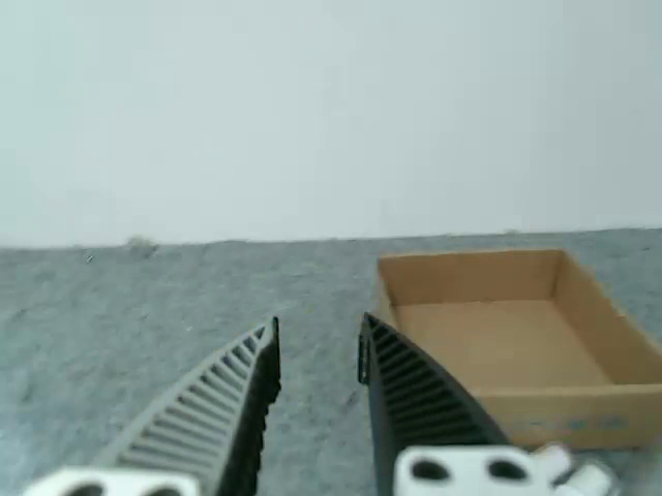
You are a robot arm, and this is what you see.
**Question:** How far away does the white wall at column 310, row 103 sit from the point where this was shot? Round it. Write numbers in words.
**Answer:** Forty-four centimetres.

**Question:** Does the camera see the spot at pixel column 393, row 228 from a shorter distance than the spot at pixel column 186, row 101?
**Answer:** No.

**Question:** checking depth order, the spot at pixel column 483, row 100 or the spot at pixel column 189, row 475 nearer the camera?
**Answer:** The spot at pixel column 189, row 475.

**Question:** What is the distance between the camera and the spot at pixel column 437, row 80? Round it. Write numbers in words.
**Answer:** Forty-three centimetres.

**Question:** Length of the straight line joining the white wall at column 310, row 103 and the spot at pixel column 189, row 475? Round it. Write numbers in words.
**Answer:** Forty centimetres.

